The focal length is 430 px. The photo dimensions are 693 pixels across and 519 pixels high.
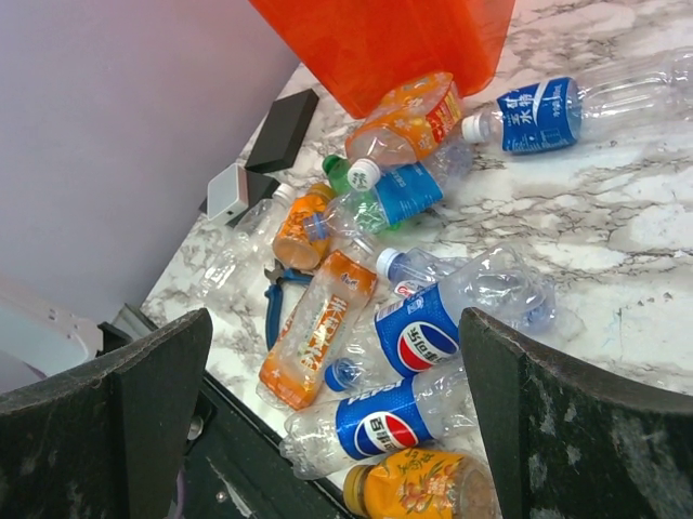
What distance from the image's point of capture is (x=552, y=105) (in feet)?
1.314

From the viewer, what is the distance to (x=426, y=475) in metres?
0.310

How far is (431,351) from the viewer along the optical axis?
0.350 m

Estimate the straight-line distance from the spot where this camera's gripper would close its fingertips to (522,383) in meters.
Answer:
0.071

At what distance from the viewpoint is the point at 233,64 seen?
2.728ft

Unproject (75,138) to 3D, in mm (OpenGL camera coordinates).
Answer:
(-448, 202, -684)

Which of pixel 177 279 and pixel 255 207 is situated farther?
pixel 177 279

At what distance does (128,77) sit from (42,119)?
0.150 meters

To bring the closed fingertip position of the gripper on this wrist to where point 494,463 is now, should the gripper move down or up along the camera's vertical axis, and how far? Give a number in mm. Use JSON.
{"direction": "down", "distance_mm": 35}

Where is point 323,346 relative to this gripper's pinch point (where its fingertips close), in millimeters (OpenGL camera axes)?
(-22, -69, -298)

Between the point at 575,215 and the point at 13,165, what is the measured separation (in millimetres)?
772

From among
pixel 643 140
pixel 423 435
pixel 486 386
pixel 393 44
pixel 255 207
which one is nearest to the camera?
pixel 486 386

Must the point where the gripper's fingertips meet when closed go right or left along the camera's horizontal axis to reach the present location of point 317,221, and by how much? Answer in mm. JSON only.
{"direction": "left", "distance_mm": 29}

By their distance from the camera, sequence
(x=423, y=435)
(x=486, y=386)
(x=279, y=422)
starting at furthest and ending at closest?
(x=279, y=422), (x=423, y=435), (x=486, y=386)

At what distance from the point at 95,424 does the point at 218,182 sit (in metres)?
0.691

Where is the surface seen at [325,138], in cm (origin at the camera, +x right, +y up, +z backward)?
(-4.0, 20.3, -69.5)

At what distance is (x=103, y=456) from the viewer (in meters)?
0.086

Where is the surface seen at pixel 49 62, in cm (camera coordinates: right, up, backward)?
(-45.7, 30.5, -63.7)

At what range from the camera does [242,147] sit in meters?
0.888

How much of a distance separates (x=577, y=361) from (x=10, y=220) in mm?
809

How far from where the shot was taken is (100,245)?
749 millimetres

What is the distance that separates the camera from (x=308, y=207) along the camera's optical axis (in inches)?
21.21

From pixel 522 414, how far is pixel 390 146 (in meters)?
0.383

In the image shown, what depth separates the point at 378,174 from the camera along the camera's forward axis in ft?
1.430

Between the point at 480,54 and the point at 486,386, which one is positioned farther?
the point at 480,54

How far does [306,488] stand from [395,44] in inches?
19.98
